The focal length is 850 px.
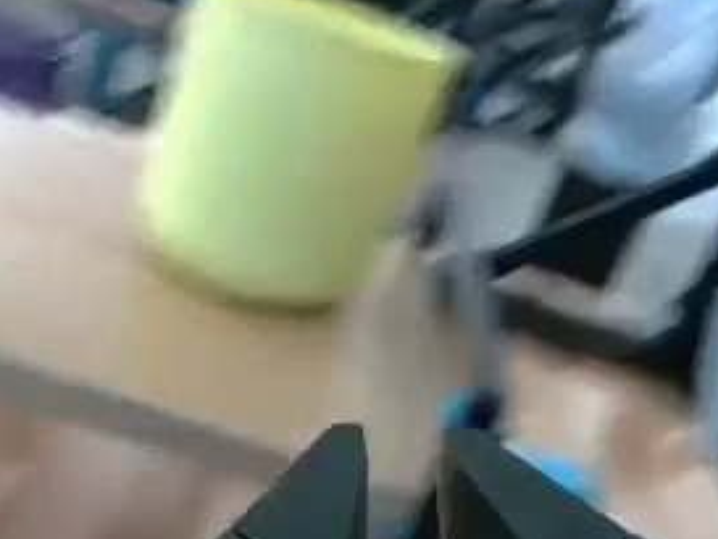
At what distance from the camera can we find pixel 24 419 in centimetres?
41.2

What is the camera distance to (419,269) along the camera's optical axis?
361mm

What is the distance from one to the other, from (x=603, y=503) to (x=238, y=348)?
0.36 meters

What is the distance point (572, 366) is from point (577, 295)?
0.13 metres

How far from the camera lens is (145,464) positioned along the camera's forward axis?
0.41 m

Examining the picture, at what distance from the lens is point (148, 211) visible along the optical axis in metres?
0.27

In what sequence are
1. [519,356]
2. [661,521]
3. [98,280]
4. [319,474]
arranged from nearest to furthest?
[319,474] < [98,280] < [661,521] < [519,356]

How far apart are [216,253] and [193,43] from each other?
6.2 centimetres

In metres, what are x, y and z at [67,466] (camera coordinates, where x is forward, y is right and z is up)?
(0.391, -0.137, -0.093)

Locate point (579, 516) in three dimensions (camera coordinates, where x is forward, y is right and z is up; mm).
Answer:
(78, 20, -23)

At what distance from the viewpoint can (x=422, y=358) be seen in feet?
0.92

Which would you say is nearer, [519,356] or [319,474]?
[319,474]

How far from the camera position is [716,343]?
2.371 feet

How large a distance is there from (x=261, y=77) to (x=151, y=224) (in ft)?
0.21

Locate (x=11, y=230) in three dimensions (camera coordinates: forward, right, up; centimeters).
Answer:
(26.5, -10.9, 1.2)

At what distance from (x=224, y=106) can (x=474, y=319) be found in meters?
0.09

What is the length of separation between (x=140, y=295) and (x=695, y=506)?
0.46 meters

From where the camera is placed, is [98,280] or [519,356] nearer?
[98,280]

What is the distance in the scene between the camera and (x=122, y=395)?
204 millimetres

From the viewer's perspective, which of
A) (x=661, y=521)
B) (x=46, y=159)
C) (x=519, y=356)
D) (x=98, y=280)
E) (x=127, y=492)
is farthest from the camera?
(x=519, y=356)

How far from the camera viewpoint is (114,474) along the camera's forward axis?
39.8 cm

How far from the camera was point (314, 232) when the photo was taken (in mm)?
260
